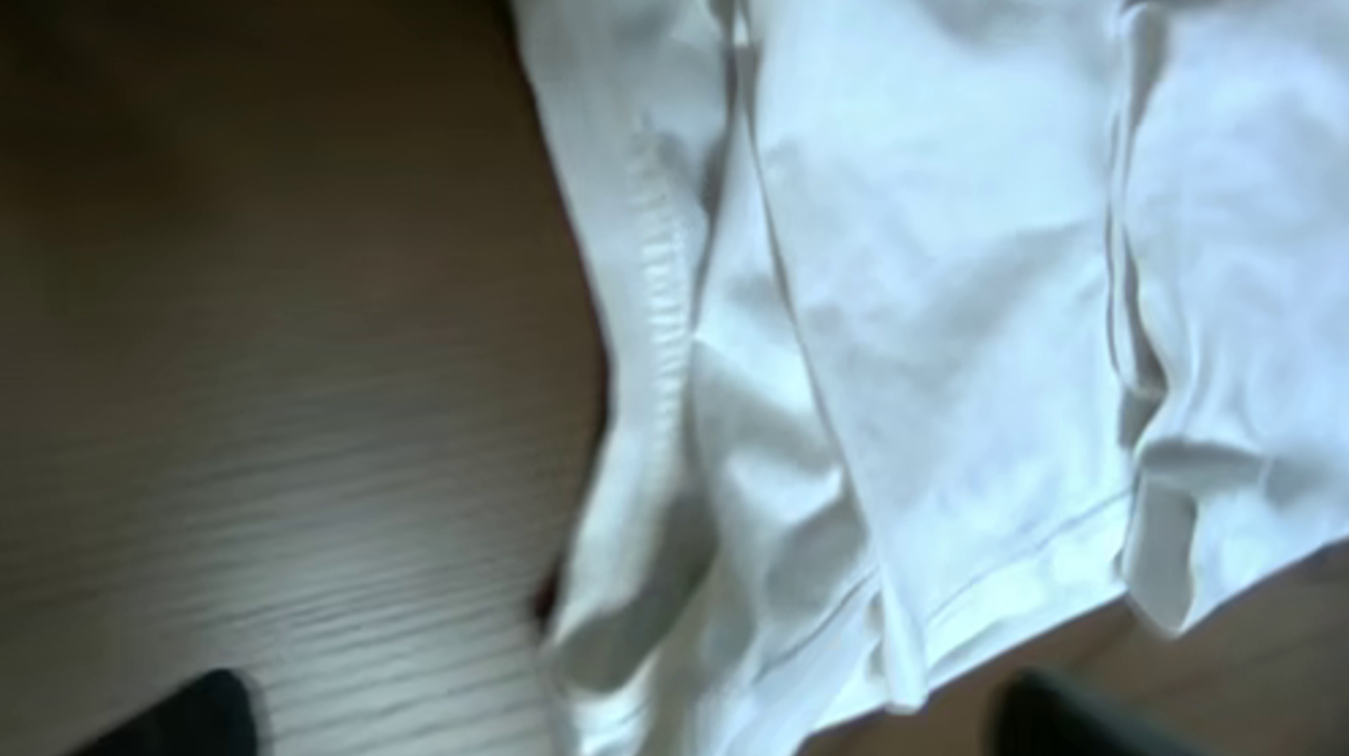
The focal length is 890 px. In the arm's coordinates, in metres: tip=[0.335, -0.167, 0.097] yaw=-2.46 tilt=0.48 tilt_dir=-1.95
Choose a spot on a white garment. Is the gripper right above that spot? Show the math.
White garment: at (1025, 170)
Where the gripper would land: (425, 457)
Offset right in the picture ≈ 0.155 m
Offset up in the picture ≈ 0.061 m
Picture right, in the arm's axes = (cos(yaw), sin(yaw)) = (cos(-2.46), sin(-2.46)) = (-0.777, -0.630)
Picture up, in the arm's axes = (-sin(yaw), cos(yaw)) = (0.630, -0.777)
Move = offset right · picture right + offset up · picture up = 0.155 · (-0.777, -0.630) + 0.061 · (0.630, -0.777) = (-0.082, -0.145) m
New position = tip + move = (0.335, -0.167) + (-0.082, -0.145) = (0.253, -0.312) m
Distance to move = √((-0.082)² + (-0.145)²) = 0.167 m
Lined up (within 0.02 m)? 0.167 ≥ 0.02, so no
